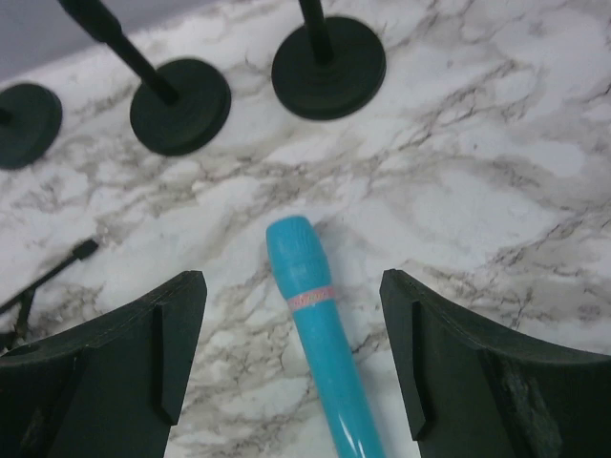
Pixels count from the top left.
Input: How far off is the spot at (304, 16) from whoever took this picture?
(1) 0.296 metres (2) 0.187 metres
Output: 1
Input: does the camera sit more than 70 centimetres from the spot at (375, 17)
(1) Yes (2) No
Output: 2
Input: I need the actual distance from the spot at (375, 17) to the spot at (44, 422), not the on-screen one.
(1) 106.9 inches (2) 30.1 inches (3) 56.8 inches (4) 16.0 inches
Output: 4
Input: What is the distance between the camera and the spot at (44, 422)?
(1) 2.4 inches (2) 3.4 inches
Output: 1
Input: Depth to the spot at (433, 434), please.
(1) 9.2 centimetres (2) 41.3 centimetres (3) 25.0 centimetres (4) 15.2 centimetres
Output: 1
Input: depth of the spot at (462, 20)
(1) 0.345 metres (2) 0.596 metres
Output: 1
